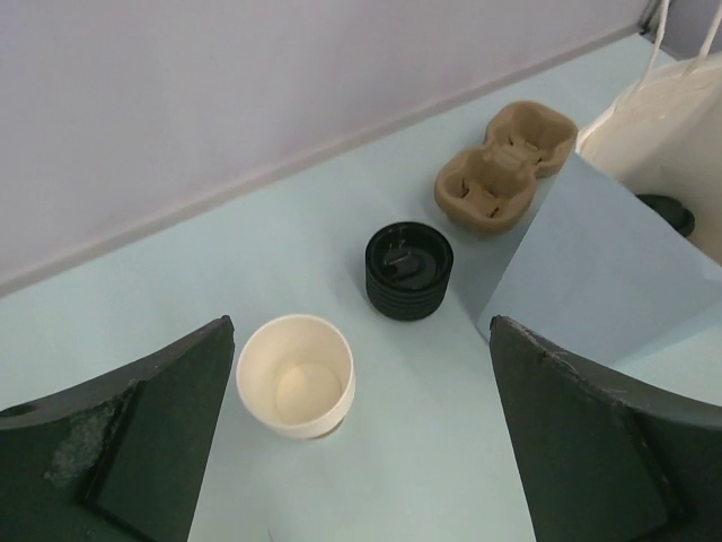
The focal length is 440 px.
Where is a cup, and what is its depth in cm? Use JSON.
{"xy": [295, 372], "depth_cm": 41.5}
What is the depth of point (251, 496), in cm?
41.3
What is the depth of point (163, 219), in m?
0.578
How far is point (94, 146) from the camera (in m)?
0.464
